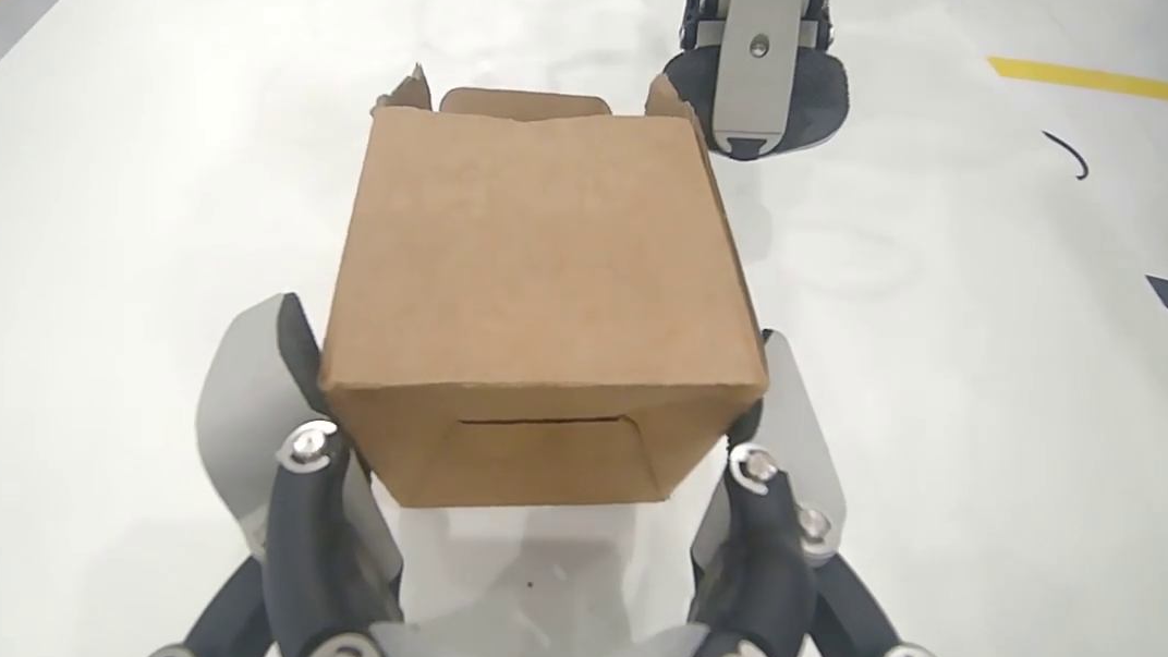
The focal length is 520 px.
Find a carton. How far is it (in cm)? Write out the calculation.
Pixel: (534, 255)
Edge pixels: (336, 289), (750, 301)
Span in pixels = sqrt((750 - 336)^2 + (301 - 289)^2) = 414 px
True span: about 8.1 cm
Distance from the camera = focal length * true span / span in pixels = 520 * 8.1 / 414 = 10.2 cm
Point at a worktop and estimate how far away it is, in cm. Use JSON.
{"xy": [98, 203], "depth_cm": 21.4}
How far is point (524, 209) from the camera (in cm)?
11.4
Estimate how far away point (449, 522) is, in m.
0.153
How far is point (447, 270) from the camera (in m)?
0.103
